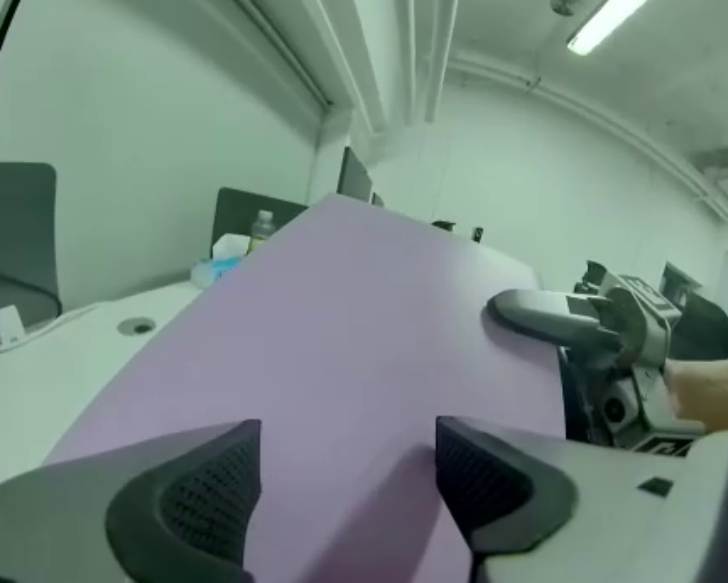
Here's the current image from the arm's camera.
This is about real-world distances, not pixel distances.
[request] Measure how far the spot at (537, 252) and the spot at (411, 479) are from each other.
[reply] Around 3.044 metres
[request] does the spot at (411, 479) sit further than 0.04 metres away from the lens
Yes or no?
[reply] Yes
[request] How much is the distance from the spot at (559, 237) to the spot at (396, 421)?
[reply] Around 3.179 metres
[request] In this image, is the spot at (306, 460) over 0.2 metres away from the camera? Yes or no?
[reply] No
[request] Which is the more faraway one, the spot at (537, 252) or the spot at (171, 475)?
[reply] The spot at (537, 252)
